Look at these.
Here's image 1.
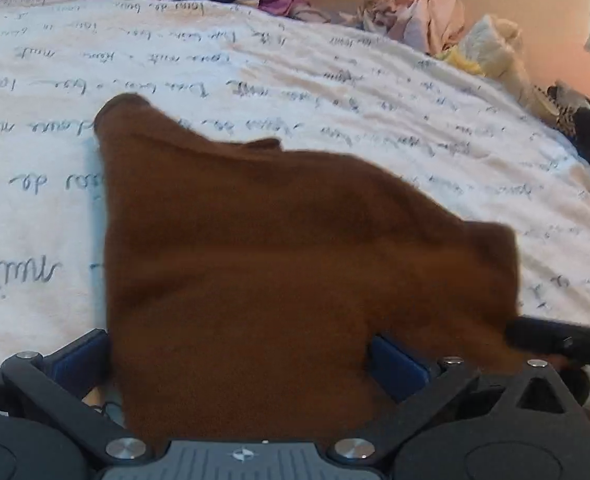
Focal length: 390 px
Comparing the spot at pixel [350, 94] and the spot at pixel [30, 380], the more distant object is the spot at pixel [350, 94].
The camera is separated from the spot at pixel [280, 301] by fifteen centimetres.
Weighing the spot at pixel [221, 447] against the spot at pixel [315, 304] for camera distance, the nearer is the spot at pixel [221, 447].
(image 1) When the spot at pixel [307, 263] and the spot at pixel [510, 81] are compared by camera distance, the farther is the spot at pixel [510, 81].
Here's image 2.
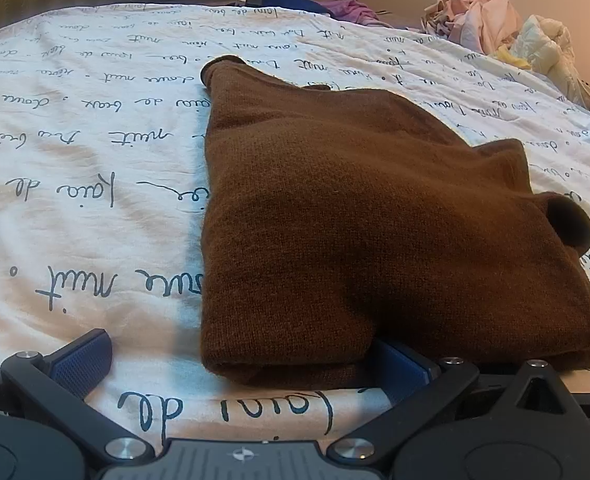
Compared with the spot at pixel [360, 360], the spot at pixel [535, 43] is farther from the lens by fifty-nine centimetres.
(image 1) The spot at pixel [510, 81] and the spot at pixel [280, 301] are eighty-five centimetres apart.
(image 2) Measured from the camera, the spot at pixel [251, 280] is thirteen centimetres away.
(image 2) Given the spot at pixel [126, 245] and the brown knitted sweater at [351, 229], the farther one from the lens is the spot at pixel [126, 245].
